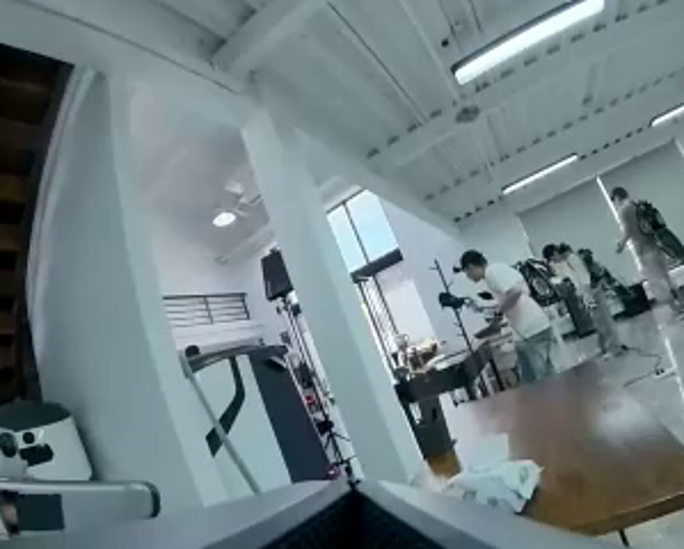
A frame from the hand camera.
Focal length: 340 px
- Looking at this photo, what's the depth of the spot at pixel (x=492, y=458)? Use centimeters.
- The z-distance from the camera to the spot at pixel (x=492, y=458) is 56.6 centimeters.
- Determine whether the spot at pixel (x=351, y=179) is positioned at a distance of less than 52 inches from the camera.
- no
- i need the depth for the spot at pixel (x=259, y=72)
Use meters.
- The depth of the spot at pixel (x=259, y=72) is 2.009 meters.
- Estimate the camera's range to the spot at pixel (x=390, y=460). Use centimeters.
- The spot at pixel (x=390, y=460) appears at a camera distance of 148.1 centimeters.
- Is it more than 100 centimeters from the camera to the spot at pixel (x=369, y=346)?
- yes
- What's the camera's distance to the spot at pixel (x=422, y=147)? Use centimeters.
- Seen from the camera, the spot at pixel (x=422, y=147) lies at a depth of 309.5 centimeters.
